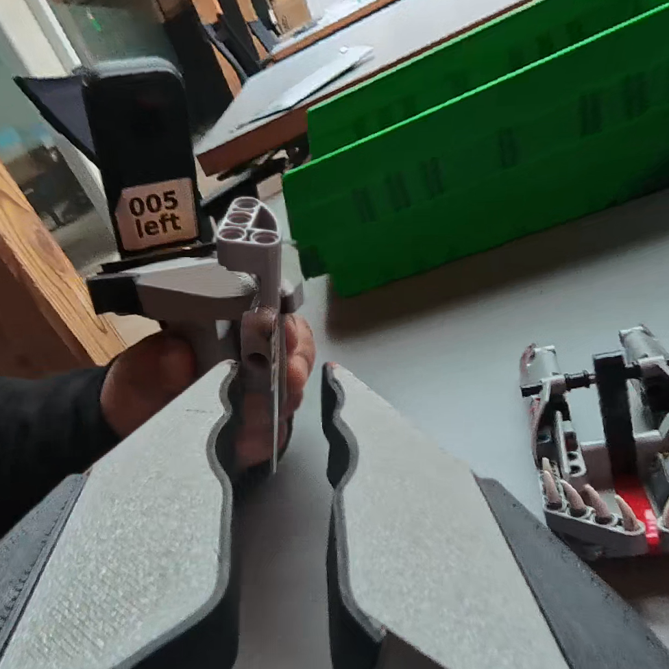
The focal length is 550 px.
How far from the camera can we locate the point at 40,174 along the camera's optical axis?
428.1 cm

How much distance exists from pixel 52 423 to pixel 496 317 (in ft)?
0.925

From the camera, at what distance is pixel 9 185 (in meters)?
0.965

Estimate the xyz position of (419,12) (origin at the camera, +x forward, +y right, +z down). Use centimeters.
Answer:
(117.3, 14.7, -58.4)

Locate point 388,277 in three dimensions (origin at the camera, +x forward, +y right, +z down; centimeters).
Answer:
(42.1, 3.6, -3.6)

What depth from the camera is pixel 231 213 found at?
0.144 m

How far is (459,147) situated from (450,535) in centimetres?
32.6

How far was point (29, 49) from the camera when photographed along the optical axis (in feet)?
14.127

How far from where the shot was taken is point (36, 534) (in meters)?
0.075

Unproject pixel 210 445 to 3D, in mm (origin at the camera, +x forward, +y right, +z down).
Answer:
(98, -23, 21)

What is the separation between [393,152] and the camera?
0.371 meters

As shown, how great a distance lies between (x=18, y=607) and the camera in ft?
0.207

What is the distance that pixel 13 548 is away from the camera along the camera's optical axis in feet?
0.236

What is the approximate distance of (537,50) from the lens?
52.7 centimetres
